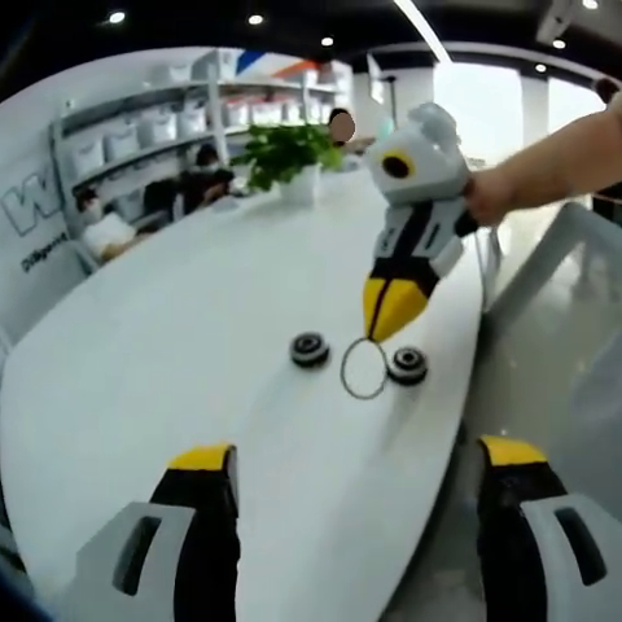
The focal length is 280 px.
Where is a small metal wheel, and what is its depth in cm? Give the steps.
Pixel: (309, 349)
Opposite edges: (290, 349), (329, 349)
Size in the image = 329 − 290 = 39 px
Real size ≈ 4.2 cm
Distance = focal length × real size ÷ size in the image = 280 × 4.2 ÷ 39 = 30.2 cm
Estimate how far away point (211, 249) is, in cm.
62.2
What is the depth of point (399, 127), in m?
0.180
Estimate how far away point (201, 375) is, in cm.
29.0
